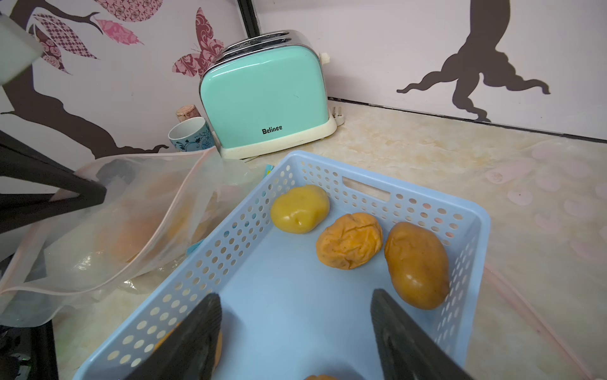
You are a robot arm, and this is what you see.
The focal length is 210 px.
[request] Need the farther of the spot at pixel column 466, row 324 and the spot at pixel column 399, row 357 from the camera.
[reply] In terms of distance to the camera, between the spot at pixel column 466, row 324 and the spot at pixel column 399, row 357 the larger belongs to the spot at pixel column 466, row 324.
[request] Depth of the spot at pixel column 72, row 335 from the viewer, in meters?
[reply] The depth at the spot at pixel column 72, row 335 is 0.302 m.
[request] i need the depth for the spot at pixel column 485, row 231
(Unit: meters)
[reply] From the lens, the spot at pixel column 485, row 231 is about 0.197 m away.
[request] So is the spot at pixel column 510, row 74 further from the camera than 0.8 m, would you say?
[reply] no
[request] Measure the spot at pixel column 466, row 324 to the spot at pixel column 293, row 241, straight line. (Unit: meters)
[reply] The Euclidean distance from the spot at pixel column 466, row 324 to the spot at pixel column 293, row 241 measures 0.212 m.
